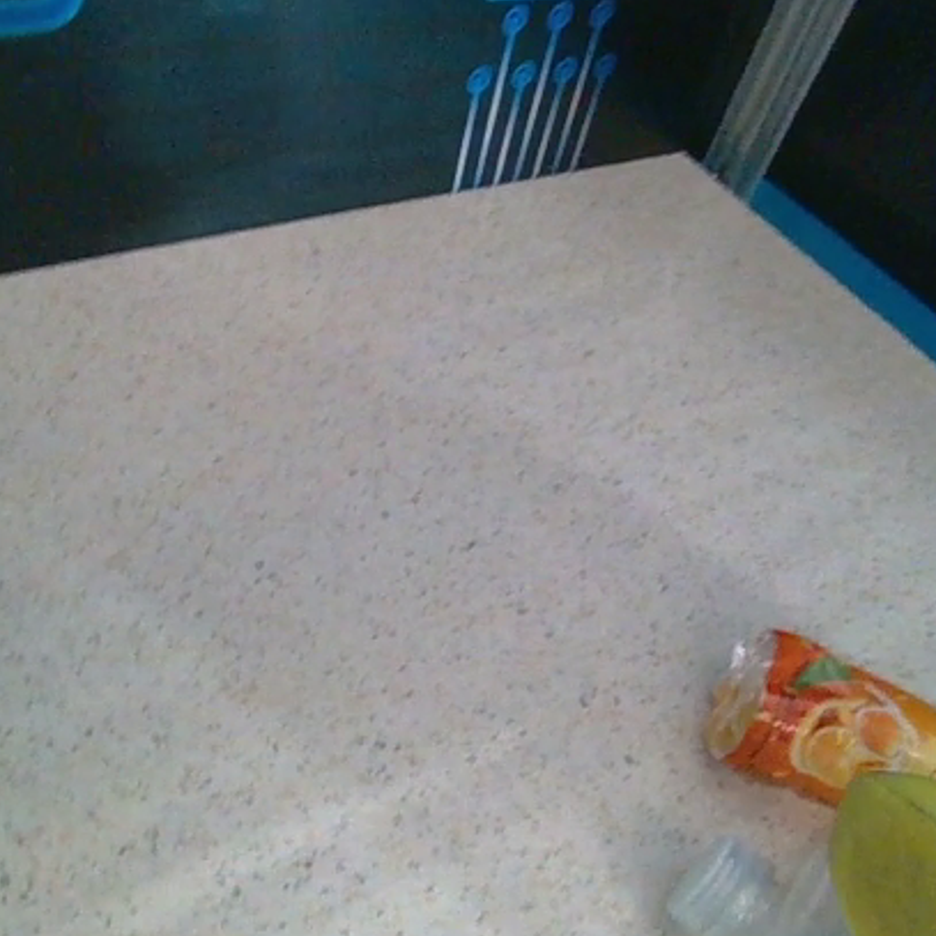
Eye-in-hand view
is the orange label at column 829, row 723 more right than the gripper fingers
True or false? True
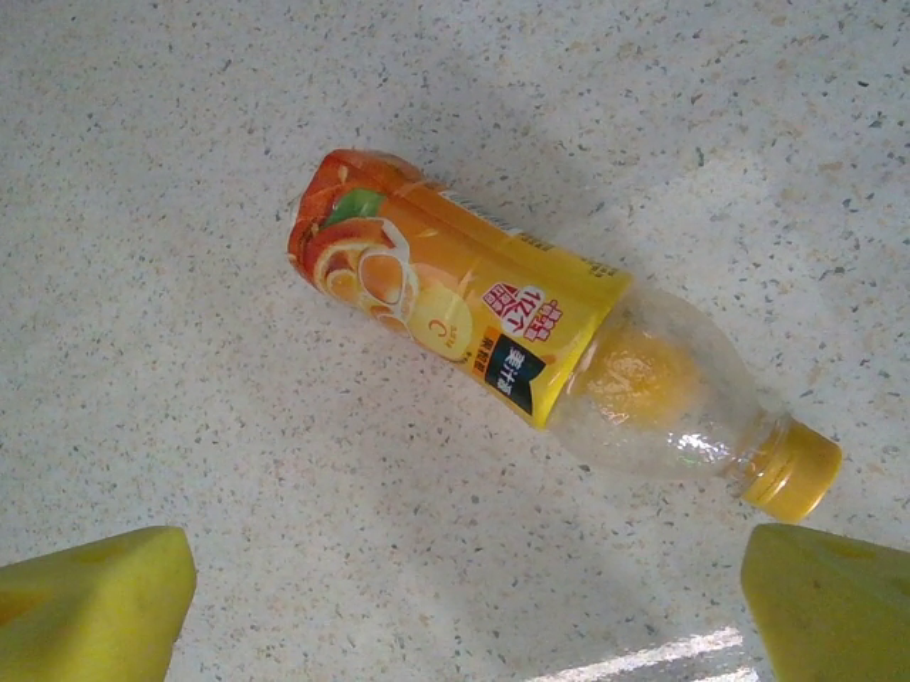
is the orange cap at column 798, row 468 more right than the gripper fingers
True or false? True
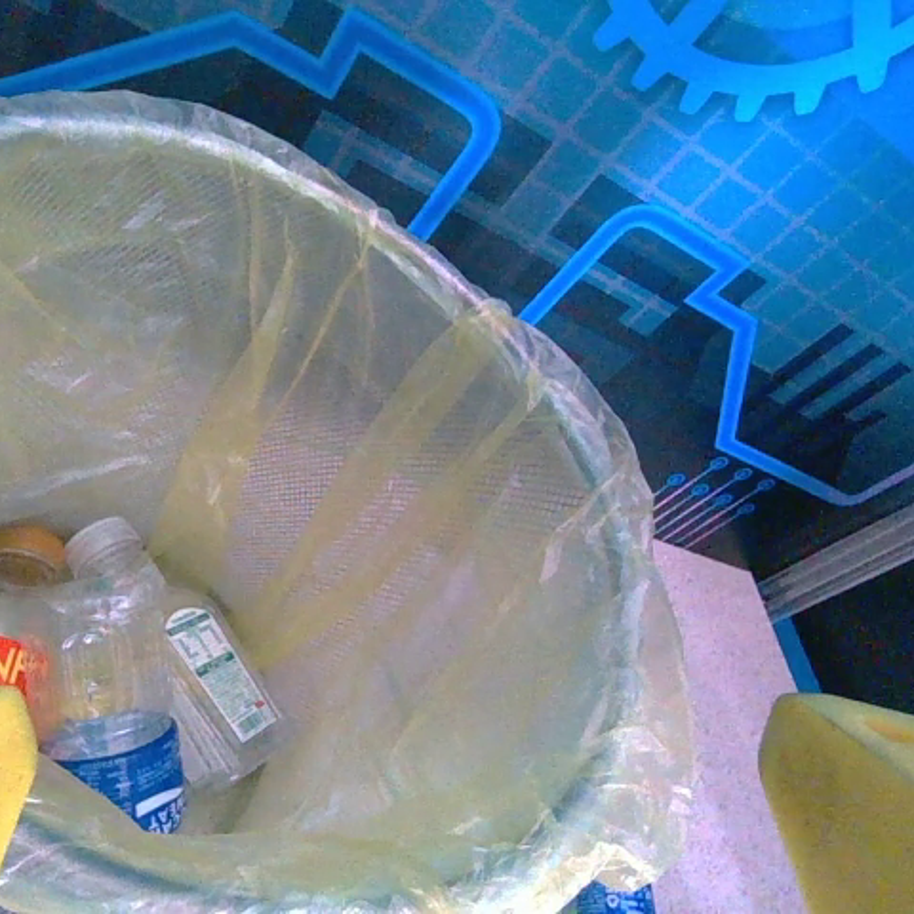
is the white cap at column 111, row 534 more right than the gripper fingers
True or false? False
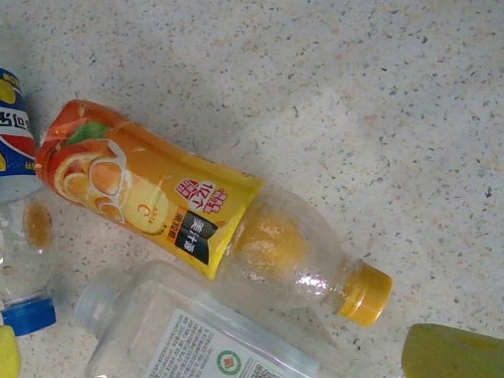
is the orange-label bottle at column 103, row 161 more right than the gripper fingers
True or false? False
